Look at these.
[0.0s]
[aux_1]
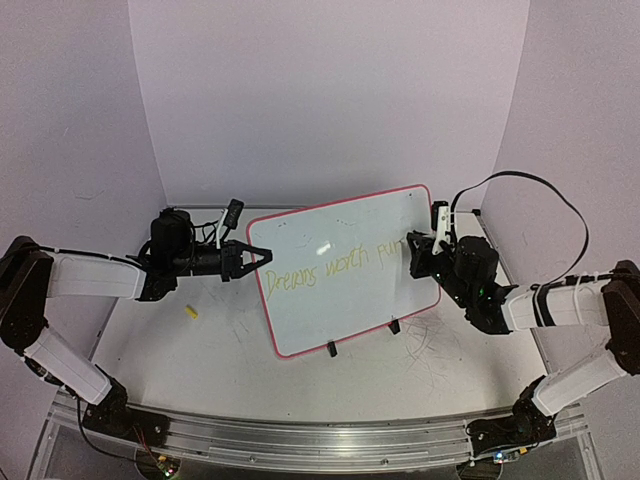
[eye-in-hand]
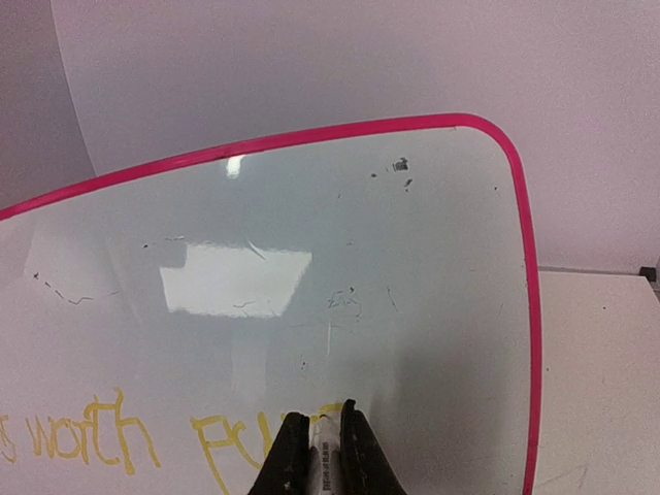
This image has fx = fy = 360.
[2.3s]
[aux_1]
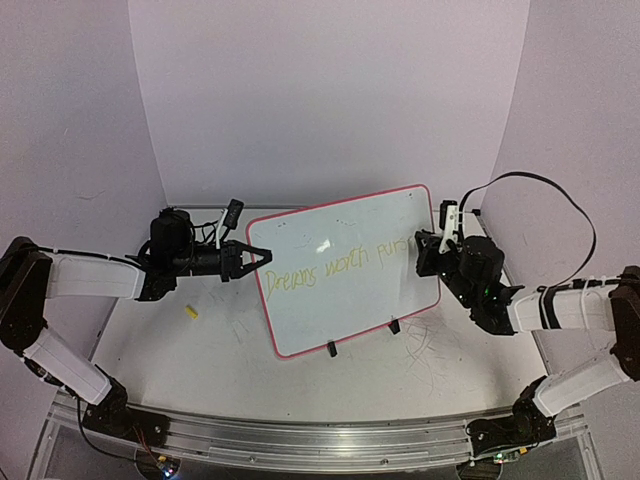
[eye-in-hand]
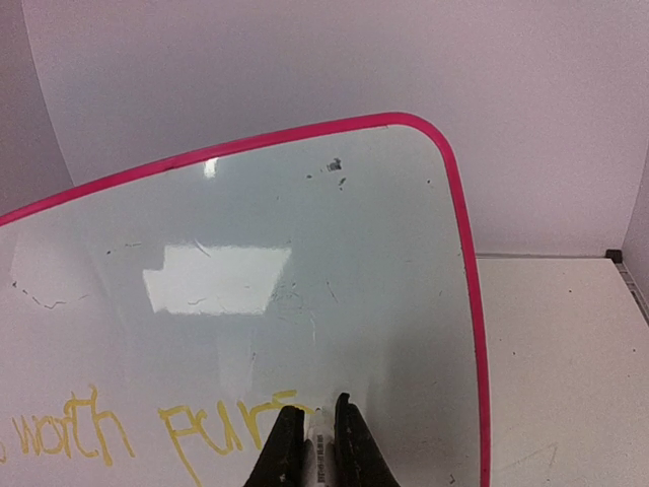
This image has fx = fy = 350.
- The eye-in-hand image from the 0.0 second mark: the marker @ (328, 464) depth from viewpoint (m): 0.073
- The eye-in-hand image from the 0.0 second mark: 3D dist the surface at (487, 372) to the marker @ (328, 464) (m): 0.087
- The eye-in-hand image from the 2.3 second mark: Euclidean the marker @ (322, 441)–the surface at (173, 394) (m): 0.094
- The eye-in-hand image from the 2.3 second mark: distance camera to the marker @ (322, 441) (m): 0.080
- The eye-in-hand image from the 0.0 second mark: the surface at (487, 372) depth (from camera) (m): 0.129
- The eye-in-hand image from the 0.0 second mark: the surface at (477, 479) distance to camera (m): 0.125
